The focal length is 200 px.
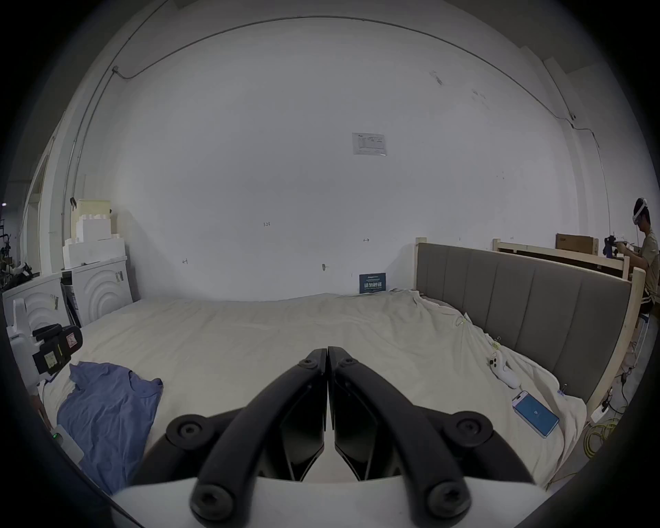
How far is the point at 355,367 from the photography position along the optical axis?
8.0 cm

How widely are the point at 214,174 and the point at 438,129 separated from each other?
1.65m

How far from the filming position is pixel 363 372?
0.08 m

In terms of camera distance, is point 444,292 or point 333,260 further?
point 333,260

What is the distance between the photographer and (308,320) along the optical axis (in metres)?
0.82

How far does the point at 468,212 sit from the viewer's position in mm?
1222

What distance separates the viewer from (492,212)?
1.24 metres

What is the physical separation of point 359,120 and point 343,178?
1.480 ft

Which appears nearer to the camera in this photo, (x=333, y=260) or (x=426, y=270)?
(x=426, y=270)

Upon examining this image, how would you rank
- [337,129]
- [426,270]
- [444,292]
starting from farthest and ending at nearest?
[337,129]
[426,270]
[444,292]

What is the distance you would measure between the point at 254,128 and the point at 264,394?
1441mm

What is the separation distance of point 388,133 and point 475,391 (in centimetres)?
142.9

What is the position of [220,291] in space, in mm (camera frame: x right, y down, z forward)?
(-739, 184, 1180)

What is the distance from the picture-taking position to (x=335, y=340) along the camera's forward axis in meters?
0.66

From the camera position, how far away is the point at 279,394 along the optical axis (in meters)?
0.06

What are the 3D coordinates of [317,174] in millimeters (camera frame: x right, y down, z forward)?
(-80, -554, 1118)

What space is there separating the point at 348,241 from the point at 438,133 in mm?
1102

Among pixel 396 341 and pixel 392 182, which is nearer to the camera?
pixel 396 341

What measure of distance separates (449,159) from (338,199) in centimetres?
92.4

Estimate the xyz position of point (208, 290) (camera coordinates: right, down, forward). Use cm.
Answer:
(-84.2, 17.8, 117.2)

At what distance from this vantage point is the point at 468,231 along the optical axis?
1.24 metres

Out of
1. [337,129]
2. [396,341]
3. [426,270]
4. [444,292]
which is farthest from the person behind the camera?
[337,129]

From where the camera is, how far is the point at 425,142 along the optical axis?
1120 millimetres
